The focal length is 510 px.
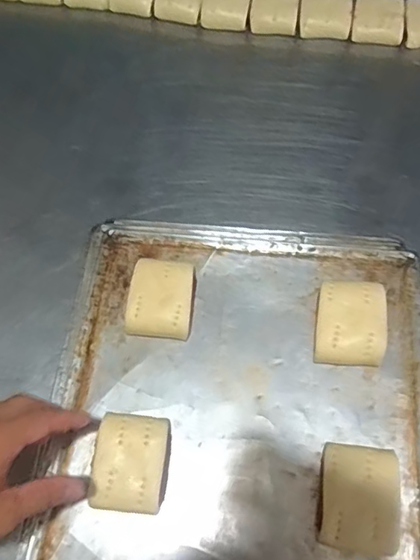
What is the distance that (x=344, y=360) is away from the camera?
1.517ft

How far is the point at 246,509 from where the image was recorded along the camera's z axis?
17.21 inches

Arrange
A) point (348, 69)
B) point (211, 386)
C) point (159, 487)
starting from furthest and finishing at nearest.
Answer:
1. point (348, 69)
2. point (211, 386)
3. point (159, 487)

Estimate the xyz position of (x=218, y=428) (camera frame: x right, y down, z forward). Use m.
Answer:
(0.008, 0.134, 0.463)

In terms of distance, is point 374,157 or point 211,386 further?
point 374,157

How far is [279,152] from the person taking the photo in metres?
0.621

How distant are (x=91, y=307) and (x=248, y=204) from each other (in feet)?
0.730

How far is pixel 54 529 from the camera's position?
434 mm

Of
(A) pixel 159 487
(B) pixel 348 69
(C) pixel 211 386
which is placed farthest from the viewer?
(B) pixel 348 69

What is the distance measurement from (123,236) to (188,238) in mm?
69

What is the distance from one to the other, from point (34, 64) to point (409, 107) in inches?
19.61

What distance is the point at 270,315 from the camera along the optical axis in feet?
1.630

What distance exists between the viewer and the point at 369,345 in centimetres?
45.9

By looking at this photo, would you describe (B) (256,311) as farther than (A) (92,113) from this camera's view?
No

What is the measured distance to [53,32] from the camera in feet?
2.317

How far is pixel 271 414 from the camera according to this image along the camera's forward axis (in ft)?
1.517

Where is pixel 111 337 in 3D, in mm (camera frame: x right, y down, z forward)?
(-96, 56, 502)

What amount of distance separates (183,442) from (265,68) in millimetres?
487

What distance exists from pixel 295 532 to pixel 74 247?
37.0 cm

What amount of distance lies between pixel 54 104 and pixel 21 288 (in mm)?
254

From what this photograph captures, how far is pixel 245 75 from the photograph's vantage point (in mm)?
665

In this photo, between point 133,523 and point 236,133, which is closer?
point 133,523

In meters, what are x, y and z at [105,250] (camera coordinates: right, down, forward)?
(-0.109, -0.031, 0.536)
